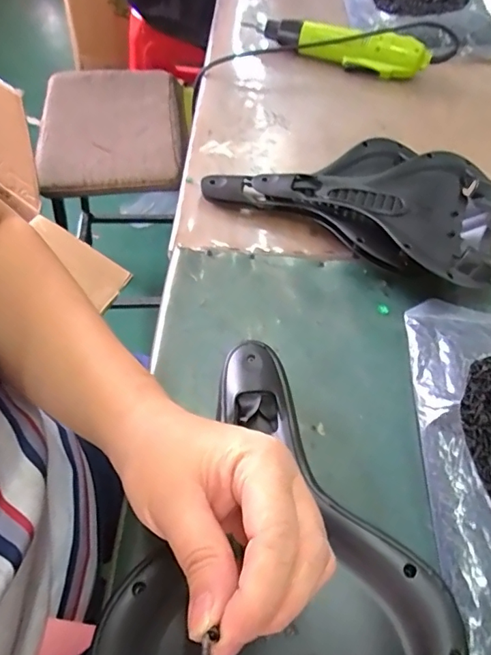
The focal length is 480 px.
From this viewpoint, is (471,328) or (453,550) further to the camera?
(471,328)

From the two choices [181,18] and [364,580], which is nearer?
[364,580]

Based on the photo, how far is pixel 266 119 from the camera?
0.609 metres

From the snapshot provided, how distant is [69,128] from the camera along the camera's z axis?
2.773 feet

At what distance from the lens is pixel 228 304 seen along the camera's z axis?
44.3 cm

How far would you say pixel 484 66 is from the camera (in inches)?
27.14

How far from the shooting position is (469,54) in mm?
704

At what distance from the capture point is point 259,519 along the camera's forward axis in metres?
0.183

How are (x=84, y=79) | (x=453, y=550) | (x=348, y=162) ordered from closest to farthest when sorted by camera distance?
(x=453, y=550)
(x=348, y=162)
(x=84, y=79)

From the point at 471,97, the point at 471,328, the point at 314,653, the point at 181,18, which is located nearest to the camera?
the point at 314,653

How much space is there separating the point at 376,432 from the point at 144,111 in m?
0.770

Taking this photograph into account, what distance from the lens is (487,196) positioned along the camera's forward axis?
489mm

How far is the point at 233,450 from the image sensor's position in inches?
8.23

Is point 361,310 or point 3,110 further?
point 3,110

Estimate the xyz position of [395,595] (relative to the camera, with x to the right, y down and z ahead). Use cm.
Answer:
(8.2, 14.8, 26.7)

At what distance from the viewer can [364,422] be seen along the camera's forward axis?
15.45 inches

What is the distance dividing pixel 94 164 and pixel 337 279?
54.1cm

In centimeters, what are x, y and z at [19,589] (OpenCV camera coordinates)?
(-12.8, 14.8, 27.3)

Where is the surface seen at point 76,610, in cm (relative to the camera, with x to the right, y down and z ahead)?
(-11.8, 19.7, 33.7)

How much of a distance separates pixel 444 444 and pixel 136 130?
0.768 metres

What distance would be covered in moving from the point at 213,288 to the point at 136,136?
543 mm

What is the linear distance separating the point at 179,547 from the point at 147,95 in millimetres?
919

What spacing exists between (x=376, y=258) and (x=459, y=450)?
18.4 cm
